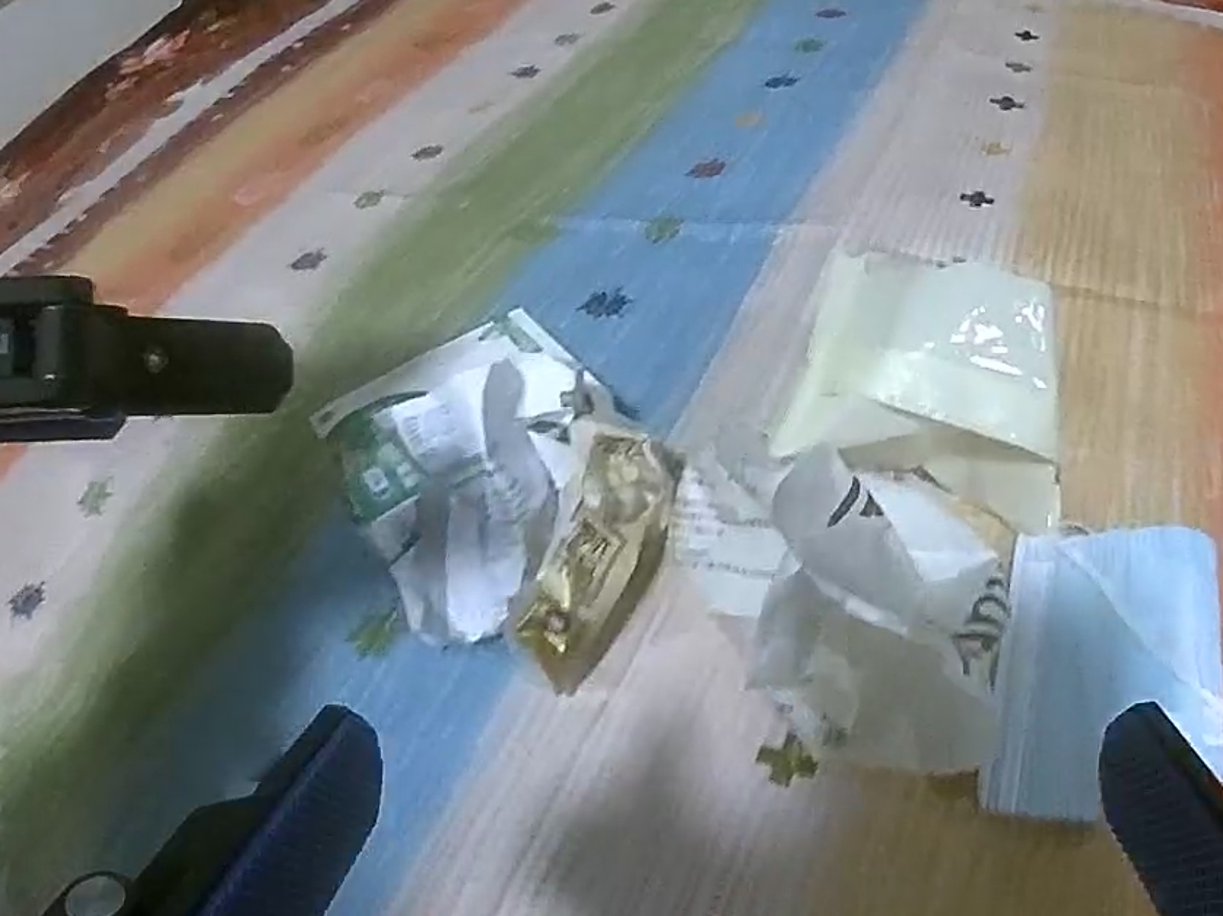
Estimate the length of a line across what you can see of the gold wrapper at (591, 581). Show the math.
Real size ~ 7.9 cm
Opposite edges: (549, 683), (650, 441)
Size in pixels = sqrt((650 - 549)**2 + (683 - 441)**2) = 262 px
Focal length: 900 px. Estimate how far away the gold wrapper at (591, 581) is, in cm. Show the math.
Depth = focal length * real size / size in pixels = 900 * 7.9 / 262 = 27.1 cm
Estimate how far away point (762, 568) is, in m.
0.264
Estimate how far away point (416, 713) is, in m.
0.255
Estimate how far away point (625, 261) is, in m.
0.405
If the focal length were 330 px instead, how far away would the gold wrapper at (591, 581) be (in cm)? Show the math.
Depth = focal length * real size / size in pixels = 330 * 7.9 / 262 = 10.0 cm
